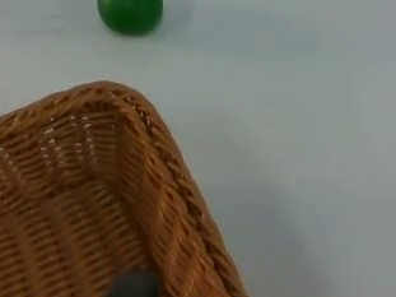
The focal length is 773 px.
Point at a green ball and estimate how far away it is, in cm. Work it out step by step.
Pixel: (131, 0)
Edge pixels: (97, 3), (163, 3)
Apparent span = 163 − 97 = 66 px
Physical span ≈ 4.5 cm
Depth = focal length × physical span ÷ apparent span = 773 × 4.5 ÷ 66 = 52.7 cm
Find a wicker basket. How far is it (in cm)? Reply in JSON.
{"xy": [170, 156], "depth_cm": 41.7}
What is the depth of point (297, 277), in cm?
44.6
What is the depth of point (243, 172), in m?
0.483
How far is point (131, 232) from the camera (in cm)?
45.0
